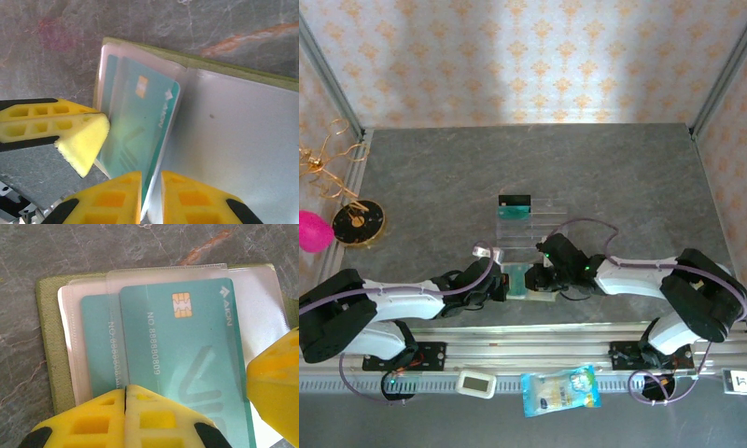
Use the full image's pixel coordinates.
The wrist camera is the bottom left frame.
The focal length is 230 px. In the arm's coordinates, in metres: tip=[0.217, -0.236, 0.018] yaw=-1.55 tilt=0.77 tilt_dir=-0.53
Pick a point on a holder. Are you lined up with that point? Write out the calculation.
Holder: pixel (48, 342)
Where the gripper would land if it went straight down: (119, 395)
Error right in the picture ≈ -0.033 m
Error up in the picture ≈ 0.024 m
Picture right, in the arm's axes = (cos(yaw), sin(yaw)) = (cos(-1.55), sin(-1.55)) = (0.021, -1.000)
Picture up, in the arm's axes = (-sin(yaw), cos(yaw)) = (1.000, 0.021)
Move = error right × picture right + error up × picture up = -0.033 × (0.021, -1.000) + 0.024 × (1.000, 0.021) = (0.023, 0.034) m
Goal = tip + move = (0.217, -0.236) + (0.023, 0.034) = (0.240, -0.202) m
Distance to move = √(0.023² + 0.034²) = 0.041 m
Lined up (within 0.02 m)? 0.041 ≥ 0.02, so no
